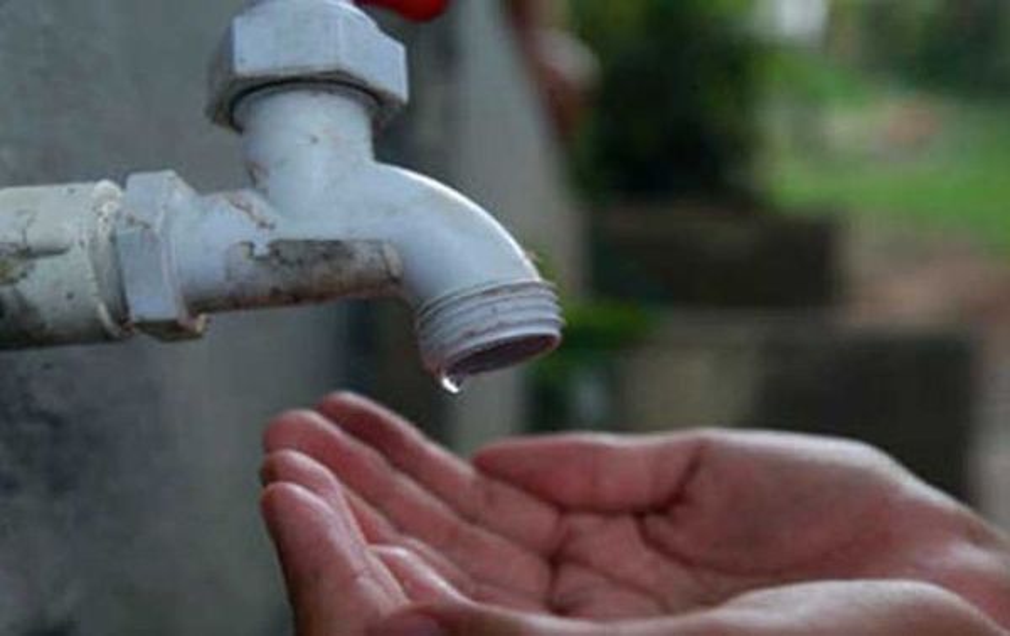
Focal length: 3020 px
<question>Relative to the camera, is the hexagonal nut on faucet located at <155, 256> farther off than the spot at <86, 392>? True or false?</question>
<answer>false</answer>
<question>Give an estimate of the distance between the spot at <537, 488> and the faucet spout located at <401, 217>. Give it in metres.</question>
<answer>0.172 metres</answer>
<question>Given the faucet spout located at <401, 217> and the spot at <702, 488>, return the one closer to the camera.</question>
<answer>the faucet spout located at <401, 217></answer>
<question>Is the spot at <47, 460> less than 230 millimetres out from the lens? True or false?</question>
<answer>false</answer>
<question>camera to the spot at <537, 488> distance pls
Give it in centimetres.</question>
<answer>67.6 centimetres</answer>
